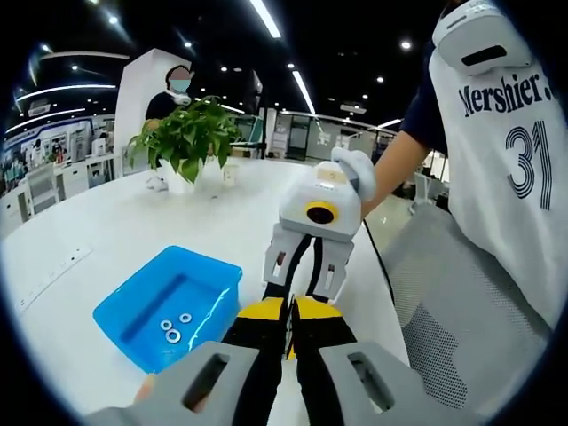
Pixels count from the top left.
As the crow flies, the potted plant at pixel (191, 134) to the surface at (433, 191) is 5.41 m.
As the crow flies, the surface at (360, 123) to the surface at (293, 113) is 2.15 m.
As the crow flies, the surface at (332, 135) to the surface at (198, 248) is 5.79 m.
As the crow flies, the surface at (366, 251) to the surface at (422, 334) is 0.24 m.
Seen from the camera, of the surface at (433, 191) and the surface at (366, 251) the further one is the surface at (433, 191).
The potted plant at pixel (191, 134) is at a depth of 0.44 m.
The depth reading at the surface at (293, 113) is 5.19 m.
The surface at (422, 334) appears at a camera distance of 0.18 m.
